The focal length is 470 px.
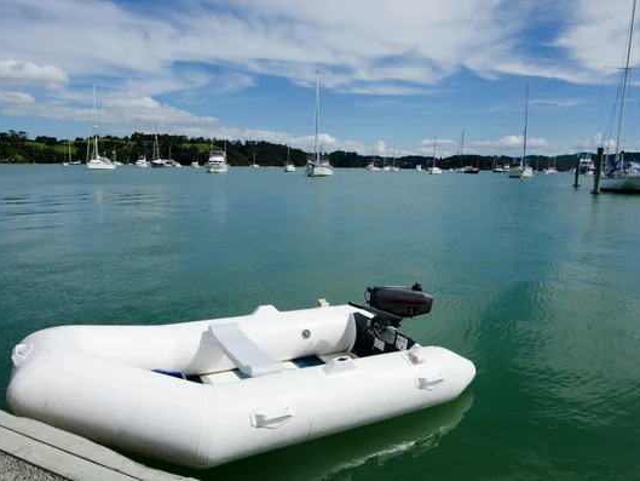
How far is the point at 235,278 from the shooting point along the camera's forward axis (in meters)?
11.7

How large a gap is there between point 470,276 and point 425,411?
7.31 metres

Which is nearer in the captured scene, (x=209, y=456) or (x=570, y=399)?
(x=209, y=456)

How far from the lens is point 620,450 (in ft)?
17.1

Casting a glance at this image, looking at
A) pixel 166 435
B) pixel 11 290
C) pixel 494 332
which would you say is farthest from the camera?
pixel 11 290

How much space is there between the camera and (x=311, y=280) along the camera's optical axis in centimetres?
1163

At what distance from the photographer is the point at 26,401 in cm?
378

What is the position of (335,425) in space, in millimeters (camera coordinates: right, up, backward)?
(151, -1769, -4511)

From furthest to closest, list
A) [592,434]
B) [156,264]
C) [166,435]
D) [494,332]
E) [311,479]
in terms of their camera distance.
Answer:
[156,264] > [494,332] > [592,434] > [311,479] > [166,435]

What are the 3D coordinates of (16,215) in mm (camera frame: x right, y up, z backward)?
(-13883, 1154, -21629)

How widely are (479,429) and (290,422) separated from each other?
256cm

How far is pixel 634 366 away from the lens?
7258 millimetres

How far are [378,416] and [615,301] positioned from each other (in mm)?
8283

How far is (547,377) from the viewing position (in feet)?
22.3

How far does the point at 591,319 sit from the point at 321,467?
7055 mm

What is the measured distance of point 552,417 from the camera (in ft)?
18.9

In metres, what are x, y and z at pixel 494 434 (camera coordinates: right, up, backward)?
(2.00, -2.23, -5.43)

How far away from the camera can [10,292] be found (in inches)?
387

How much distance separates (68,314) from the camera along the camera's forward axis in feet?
28.3

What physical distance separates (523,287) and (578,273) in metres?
2.78

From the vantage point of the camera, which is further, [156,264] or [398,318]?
[156,264]

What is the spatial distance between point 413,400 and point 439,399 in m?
0.42

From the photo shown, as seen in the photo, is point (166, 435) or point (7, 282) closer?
point (166, 435)
